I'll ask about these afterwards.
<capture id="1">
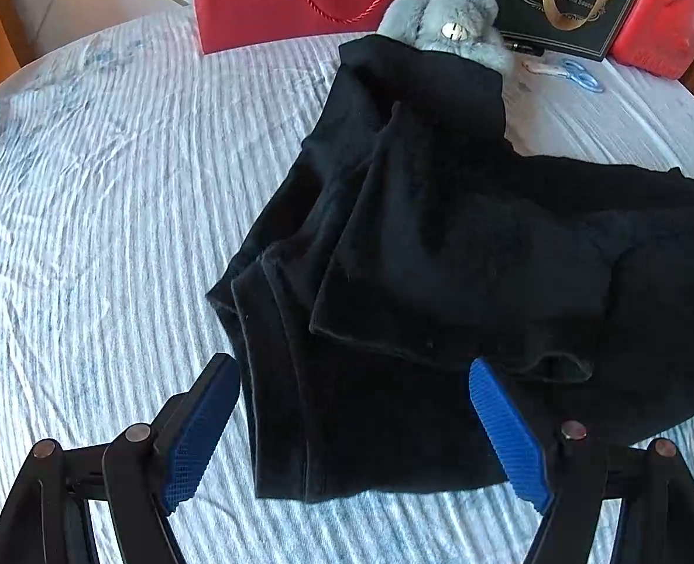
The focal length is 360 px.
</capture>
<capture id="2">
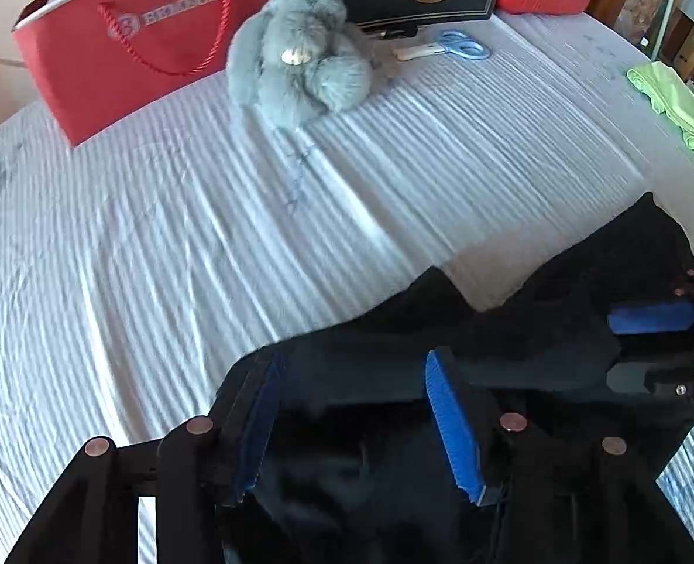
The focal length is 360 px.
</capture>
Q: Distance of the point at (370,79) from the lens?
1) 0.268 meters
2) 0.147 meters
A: 1) 0.268 meters
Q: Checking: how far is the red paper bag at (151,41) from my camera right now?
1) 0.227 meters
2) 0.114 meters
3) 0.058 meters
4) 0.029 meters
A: 1) 0.227 meters
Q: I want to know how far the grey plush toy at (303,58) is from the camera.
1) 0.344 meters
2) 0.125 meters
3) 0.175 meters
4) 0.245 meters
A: 4) 0.245 meters
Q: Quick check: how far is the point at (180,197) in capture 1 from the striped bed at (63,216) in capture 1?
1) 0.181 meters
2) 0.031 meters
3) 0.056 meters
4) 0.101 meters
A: 4) 0.101 meters
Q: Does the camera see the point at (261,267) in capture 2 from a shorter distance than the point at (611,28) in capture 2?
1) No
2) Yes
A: 2) Yes
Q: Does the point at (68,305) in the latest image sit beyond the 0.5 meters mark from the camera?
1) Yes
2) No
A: 2) No
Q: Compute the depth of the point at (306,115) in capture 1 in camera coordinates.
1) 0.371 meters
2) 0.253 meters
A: 2) 0.253 meters
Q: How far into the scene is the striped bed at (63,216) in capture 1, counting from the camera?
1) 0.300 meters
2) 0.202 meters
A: 2) 0.202 meters
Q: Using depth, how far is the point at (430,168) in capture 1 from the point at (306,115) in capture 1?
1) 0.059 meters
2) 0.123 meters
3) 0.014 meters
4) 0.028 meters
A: 2) 0.123 meters
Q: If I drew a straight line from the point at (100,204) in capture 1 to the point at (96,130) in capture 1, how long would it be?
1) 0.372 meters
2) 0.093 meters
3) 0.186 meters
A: 2) 0.093 meters
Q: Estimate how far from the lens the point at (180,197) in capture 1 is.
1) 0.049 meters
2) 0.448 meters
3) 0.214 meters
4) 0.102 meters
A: 3) 0.214 meters
